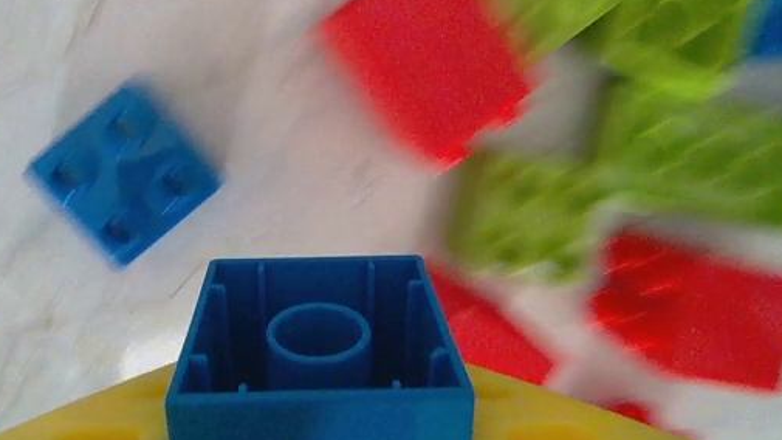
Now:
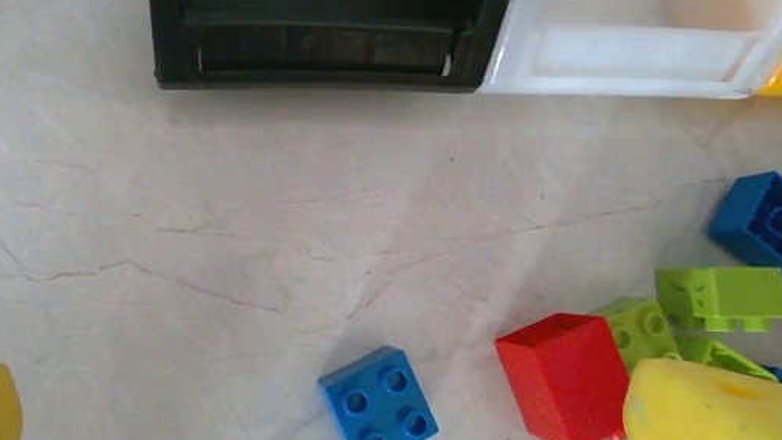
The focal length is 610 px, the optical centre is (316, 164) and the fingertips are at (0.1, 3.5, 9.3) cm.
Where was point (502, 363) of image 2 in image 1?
[333, 55]
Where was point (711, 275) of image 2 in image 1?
out of view
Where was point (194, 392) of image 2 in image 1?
out of view
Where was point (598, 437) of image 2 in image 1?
[471, 129]
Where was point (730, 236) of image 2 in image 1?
out of view
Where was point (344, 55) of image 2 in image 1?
out of view
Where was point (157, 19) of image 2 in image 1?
out of view
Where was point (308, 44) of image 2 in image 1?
out of view
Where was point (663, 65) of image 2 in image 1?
out of view
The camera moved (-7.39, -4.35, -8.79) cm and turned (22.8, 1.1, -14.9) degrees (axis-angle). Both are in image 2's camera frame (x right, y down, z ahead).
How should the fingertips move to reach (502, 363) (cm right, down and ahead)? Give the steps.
Same point in image 1: (333, 55)
Lens distortion: small
Corrected for the turn = (333, 55) rotated by (-22.8, -1.1, 14.9) degrees = (317, 305)
Disparity in x = 317 - 502 = -185 px
Pixels from centre = 317 - 316 = 1 px
Depth = (focal length * move right - pixels from centre * move ahead) / disparity = (610 * (-7.39) - 1 * (-8.79)) / (-185) = (-4507.9 - (-8.79)) / (-185) = -4499.11 / (-185) = 24.3 cm
Right of the camera = (x - centre x) * depth / focal length = (502 - 316) * 24.3 / 610 = 7.4 cm
Down from the camera = (y - centre y) * depth / focal length = (363 - 164) * 24.3 / 610 = 7.9 cm
Offset = (right, down, depth) - fingertips = (7.4, 7.9, 24.3) - (0.1, 3.5, 9.3) = (7.3, 4.4, 15.0) cm
If I closed now, would that point be between the fingertips? no
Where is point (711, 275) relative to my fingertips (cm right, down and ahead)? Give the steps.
Same point in image 1: out of view, so can't triangulate
Depth by eye ≈ 23.1 cm
Right of the camera ≈ 15.2 cm
Down from the camera ≈ 4.2 cm
Offset = (right, down, depth) - fingertips = (15.2, 4.2, 23.1) - (0.1, 3.5, 9.3) = (15.1, 0.7, 13.8) cm
If I closed now, would that point be between the fingertips? no
